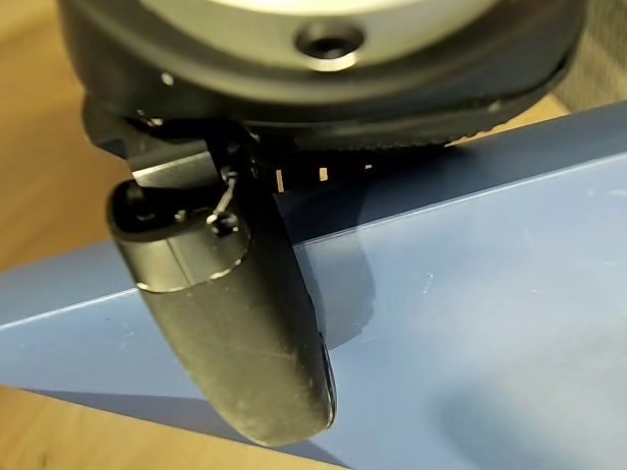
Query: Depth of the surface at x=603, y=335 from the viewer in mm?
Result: The camera is 111 mm from the surface at x=603, y=335.
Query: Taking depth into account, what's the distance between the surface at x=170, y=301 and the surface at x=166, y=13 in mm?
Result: 48 mm
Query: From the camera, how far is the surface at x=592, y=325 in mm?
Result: Its depth is about 109 mm.
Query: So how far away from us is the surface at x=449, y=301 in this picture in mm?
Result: About 107 mm from the camera.
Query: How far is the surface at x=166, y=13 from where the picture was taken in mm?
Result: Estimated at 42 mm.
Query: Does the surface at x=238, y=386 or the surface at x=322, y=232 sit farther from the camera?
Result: The surface at x=322, y=232, by depth.
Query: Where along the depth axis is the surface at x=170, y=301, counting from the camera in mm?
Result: Close to 61 mm.
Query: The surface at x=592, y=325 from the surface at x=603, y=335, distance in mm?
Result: It comes to 8 mm.
